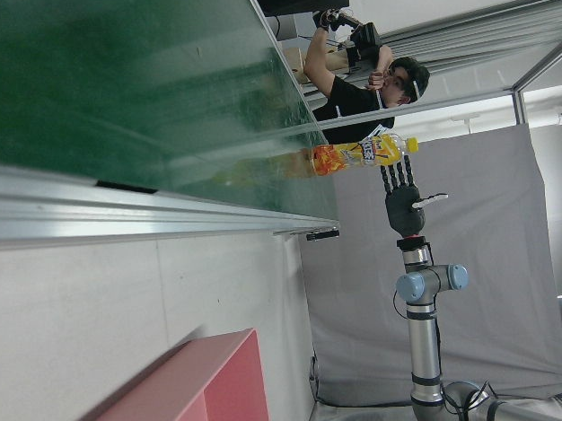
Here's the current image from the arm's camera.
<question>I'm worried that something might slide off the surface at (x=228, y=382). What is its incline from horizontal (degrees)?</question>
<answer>85</answer>
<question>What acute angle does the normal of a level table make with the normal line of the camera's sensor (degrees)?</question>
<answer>79</answer>
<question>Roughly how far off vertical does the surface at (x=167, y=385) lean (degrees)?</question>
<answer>3</answer>
